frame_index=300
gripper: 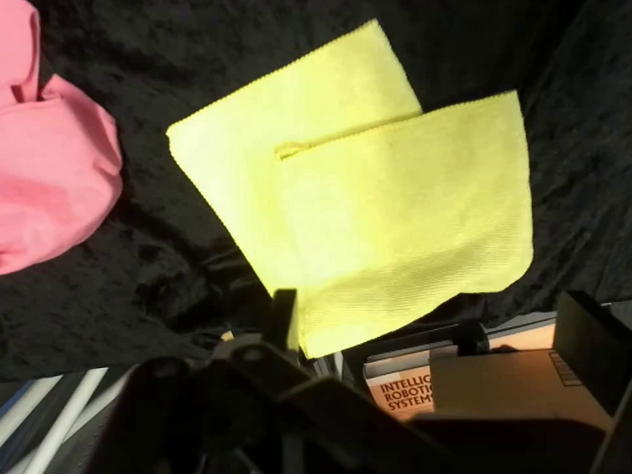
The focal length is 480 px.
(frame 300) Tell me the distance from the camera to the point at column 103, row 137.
0.313 metres

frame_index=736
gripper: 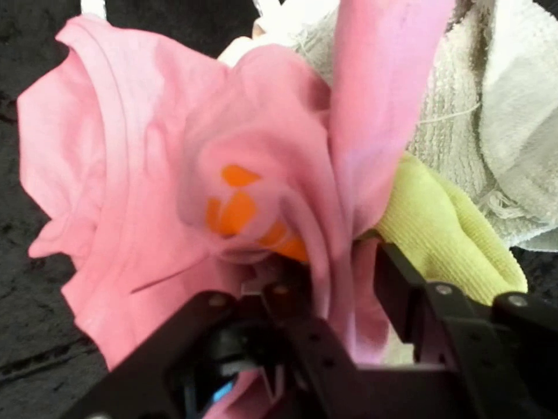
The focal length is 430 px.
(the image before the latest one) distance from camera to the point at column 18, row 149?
0.310 metres

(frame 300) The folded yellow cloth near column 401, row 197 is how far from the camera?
0.315 metres

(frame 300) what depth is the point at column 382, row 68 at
0.281 metres

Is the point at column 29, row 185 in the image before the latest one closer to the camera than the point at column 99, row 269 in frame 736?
Nope

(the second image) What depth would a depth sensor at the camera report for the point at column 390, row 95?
0.140 metres

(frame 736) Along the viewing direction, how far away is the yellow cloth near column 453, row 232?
0.168 metres

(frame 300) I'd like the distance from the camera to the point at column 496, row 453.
0.084 metres

